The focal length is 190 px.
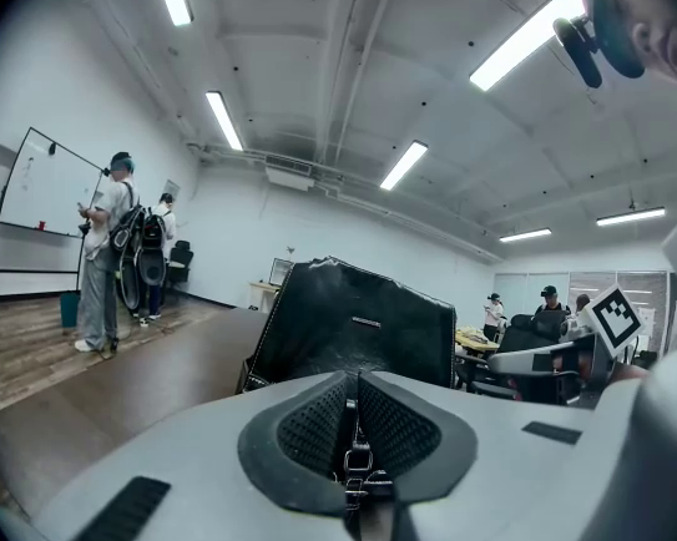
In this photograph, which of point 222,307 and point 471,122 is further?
point 222,307

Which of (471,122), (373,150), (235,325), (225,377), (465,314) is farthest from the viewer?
(465,314)

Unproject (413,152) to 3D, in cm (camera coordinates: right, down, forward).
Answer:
(91.9, -150.6, 207.1)

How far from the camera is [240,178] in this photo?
3937 mm

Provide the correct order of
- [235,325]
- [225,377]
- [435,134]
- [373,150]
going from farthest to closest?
1. [373,150]
2. [435,134]
3. [235,325]
4. [225,377]

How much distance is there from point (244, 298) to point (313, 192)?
9.250 ft

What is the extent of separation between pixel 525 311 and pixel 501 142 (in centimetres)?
409.2

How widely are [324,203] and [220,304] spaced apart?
3245 mm

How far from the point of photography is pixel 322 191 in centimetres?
424.5

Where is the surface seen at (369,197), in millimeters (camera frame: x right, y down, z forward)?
(708, -1705, 4202)

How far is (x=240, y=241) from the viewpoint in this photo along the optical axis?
389.4 cm

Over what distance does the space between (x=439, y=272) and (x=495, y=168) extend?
282.2 centimetres

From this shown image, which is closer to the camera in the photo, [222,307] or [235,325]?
[235,325]

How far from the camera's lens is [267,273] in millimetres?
3964

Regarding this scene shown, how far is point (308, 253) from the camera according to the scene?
13.543ft

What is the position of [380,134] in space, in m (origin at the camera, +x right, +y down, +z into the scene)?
(0.698, -2.390, 2.846)

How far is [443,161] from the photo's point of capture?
3.076 metres

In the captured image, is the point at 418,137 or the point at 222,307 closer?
the point at 418,137

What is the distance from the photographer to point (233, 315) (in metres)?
0.944

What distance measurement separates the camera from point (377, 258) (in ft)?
14.307

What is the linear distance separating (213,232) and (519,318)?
5.424 metres

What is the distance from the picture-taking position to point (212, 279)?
147.61 inches

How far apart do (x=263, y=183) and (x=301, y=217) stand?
47.40 inches
